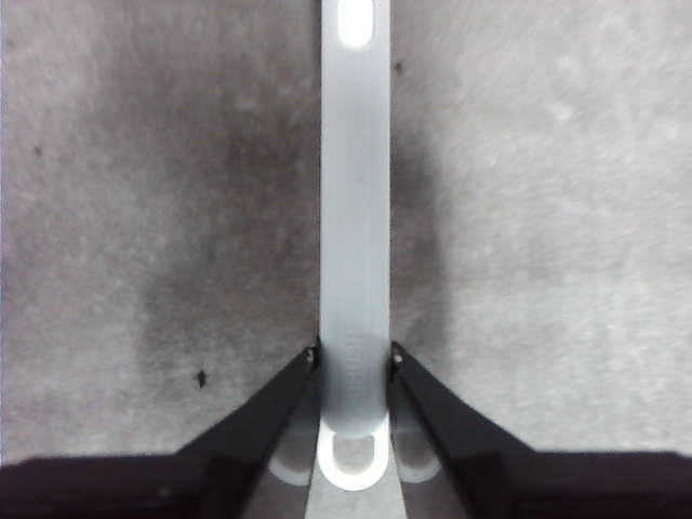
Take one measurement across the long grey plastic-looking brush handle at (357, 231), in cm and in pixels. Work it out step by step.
Physical span ≈ 1.6 cm
Edge pixels: (321, 231), (388, 231)
Span in the image = 388 − 321 = 67 px
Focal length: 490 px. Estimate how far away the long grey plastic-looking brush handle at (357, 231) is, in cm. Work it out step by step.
Distance = focal length × physical span / span in the image = 490 × 1.6 / 67 = 11.7 cm
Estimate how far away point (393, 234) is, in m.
0.163
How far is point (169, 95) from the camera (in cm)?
15.2
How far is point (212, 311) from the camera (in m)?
0.146
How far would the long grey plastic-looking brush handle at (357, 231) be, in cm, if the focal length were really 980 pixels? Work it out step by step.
Distance = focal length × physical span / span in the image = 980 × 1.6 / 67 = 23.4 cm
